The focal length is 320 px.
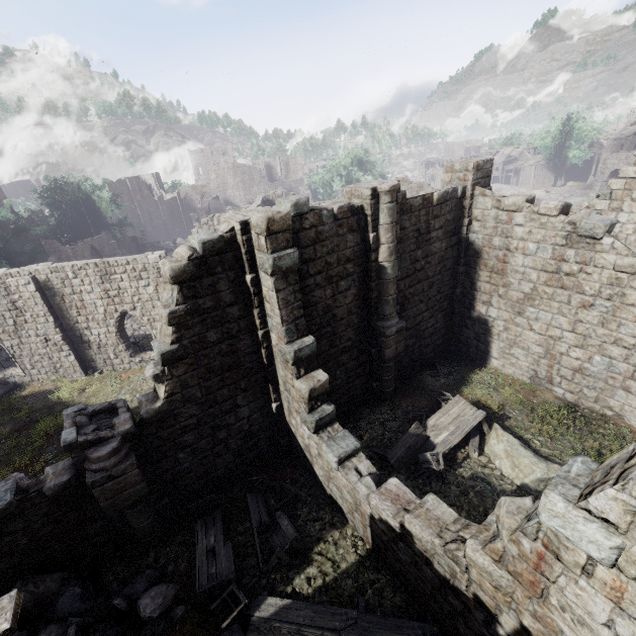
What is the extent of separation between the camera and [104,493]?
7.60m

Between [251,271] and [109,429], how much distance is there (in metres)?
5.16

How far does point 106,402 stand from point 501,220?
1409 centimetres

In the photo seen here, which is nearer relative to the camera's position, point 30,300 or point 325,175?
point 30,300

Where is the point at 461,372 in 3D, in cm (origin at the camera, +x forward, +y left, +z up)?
(1419, -630, -238)

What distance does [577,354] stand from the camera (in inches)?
443

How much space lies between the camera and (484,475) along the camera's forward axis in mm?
9738

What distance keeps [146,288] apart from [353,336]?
11.7 metres

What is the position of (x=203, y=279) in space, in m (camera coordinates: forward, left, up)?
(8.08, 2.85, 0.97)

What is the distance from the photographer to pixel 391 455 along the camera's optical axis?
408 inches

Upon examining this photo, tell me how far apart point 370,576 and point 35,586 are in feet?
26.2

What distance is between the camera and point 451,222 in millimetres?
12732

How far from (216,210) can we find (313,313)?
200 ft

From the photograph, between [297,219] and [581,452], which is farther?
[581,452]

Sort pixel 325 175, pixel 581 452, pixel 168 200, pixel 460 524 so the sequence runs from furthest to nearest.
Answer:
pixel 168 200 → pixel 325 175 → pixel 581 452 → pixel 460 524

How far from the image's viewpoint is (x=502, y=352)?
13.7 m

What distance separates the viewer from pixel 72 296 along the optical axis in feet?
55.9

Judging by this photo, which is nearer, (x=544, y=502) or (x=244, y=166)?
(x=544, y=502)

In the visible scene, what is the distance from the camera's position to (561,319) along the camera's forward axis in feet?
37.0

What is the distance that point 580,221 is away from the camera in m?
9.91

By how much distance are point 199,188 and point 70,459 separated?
72.6m

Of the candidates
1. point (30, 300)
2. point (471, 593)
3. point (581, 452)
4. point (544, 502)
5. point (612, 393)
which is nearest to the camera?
point (544, 502)

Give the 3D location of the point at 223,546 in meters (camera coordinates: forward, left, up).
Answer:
(8.89, 2.58, -6.25)
